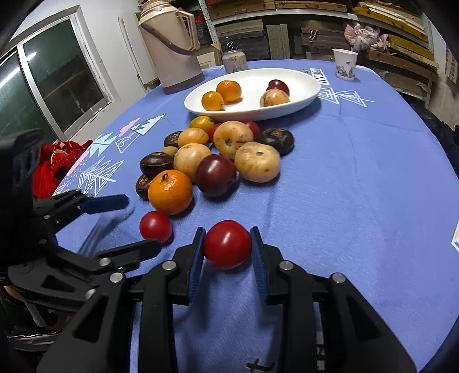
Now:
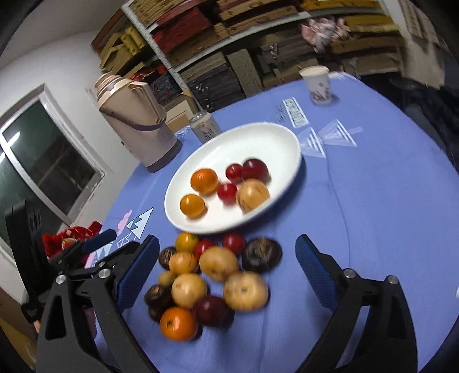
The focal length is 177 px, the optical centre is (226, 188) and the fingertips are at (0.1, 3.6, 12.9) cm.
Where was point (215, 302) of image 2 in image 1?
[224, 163]
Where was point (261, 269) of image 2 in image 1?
[275, 148]
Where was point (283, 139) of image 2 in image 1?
[306, 82]
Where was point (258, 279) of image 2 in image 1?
[274, 148]
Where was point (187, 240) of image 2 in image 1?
[203, 121]
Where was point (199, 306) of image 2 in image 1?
[205, 164]
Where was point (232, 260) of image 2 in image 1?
[249, 132]
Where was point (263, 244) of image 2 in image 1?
[279, 131]
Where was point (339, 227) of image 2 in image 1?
[346, 142]
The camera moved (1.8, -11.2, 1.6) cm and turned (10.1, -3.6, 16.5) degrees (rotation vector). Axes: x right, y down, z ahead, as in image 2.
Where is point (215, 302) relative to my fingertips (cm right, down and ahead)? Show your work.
Same point in image 1: (224, 163)
Lens distortion: too large to triangulate
Estimated depth ≈ 14.9 cm
Right of the camera ≈ -1.1 cm
Down from the camera ≈ 11.3 cm
From the fingertips = (right, down, depth) - fingertips = (-1.1, 11.3, 14.9) - (0.1, 3.6, 12.9) = (-1.2, 7.7, 2.0) cm
If I closed now, would that point be between the fingertips? no
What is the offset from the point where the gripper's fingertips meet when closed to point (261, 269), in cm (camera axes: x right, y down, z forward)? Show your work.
Same point in image 1: (275, 148)
Lens distortion: too large to triangulate
Estimated depth ≈ 17.0 cm
Right of the camera ≈ 3.7 cm
Down from the camera ≈ 8.5 cm
From the fingertips = (right, down, depth) - fingertips = (3.7, 8.5, 17.0) - (0.1, 3.6, 12.9) = (3.6, 4.9, 4.1) cm
If I closed now, would that point be between the fingertips? no
